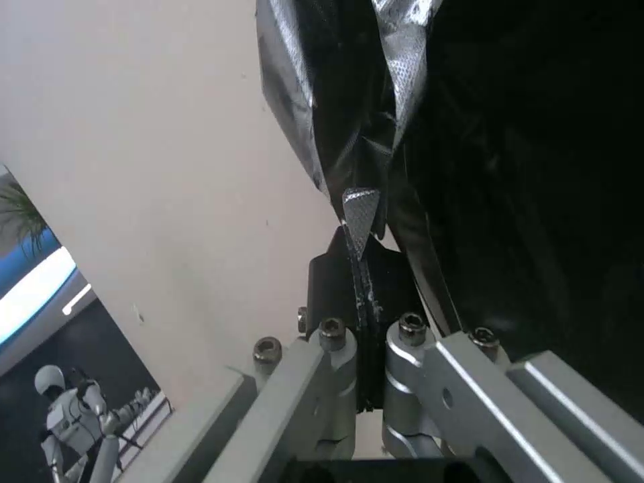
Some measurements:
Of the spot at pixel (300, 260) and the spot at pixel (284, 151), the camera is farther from the spot at pixel (300, 260).
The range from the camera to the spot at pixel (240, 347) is 33 inches.
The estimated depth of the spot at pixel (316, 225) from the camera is 19 inches.
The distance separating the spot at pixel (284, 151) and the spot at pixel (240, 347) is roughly 20 inches.
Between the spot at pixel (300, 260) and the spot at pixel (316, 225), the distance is 3 inches.
